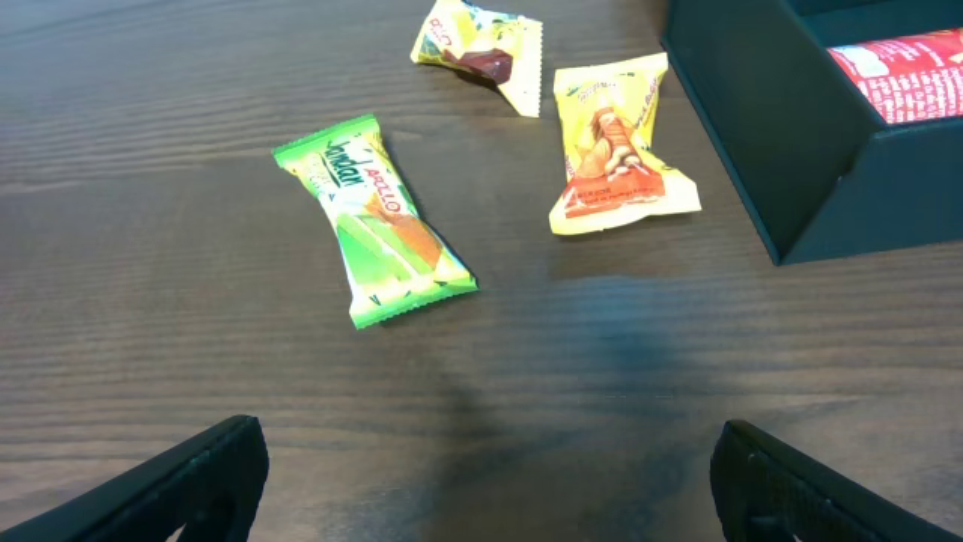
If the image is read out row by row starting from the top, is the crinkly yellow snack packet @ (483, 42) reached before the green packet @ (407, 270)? yes
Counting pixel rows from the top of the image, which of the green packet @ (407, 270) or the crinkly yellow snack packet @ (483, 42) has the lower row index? the crinkly yellow snack packet
